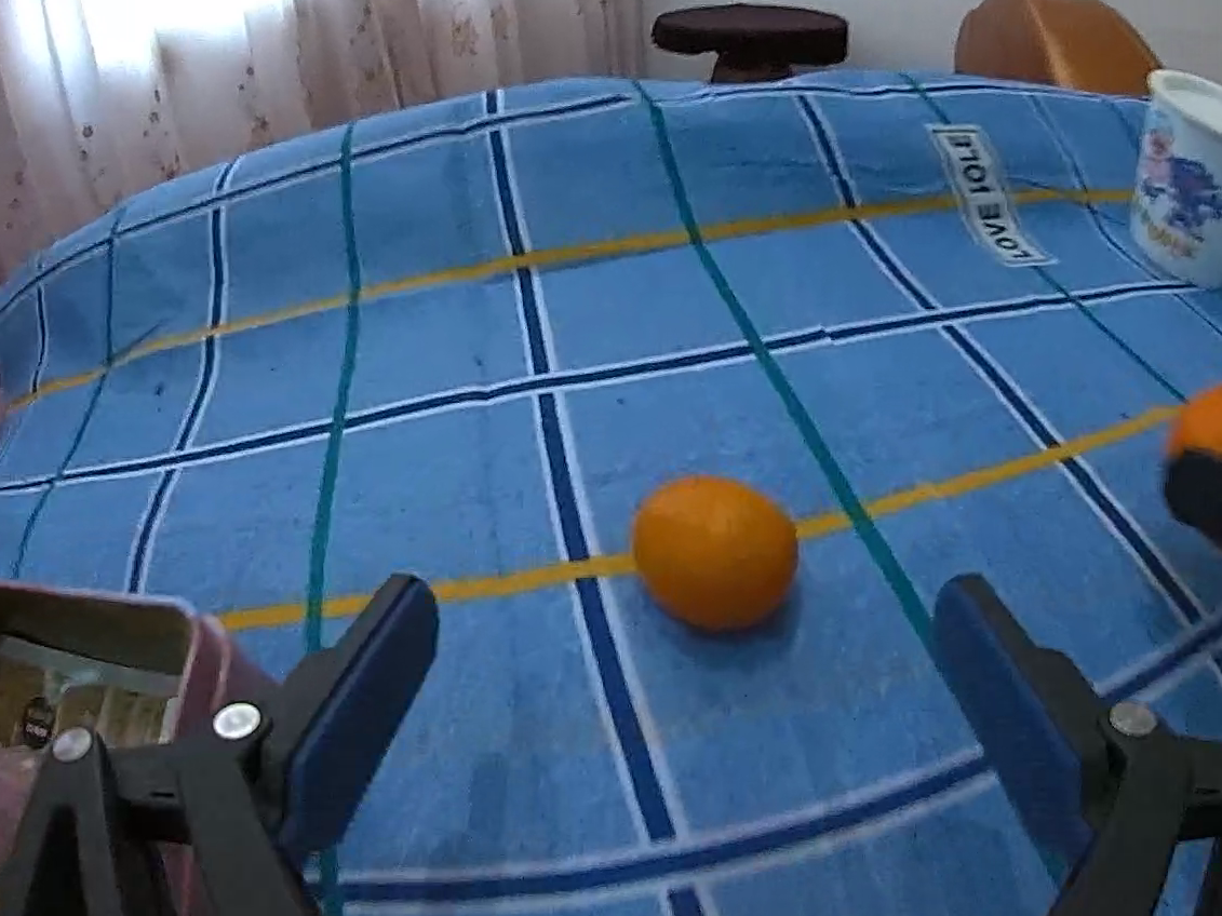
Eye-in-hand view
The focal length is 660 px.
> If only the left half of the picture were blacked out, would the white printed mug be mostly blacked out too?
No.
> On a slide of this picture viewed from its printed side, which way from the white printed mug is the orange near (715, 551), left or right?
Left.
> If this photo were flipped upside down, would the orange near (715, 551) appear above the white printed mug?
Yes.
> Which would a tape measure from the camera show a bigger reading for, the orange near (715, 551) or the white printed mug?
The white printed mug.
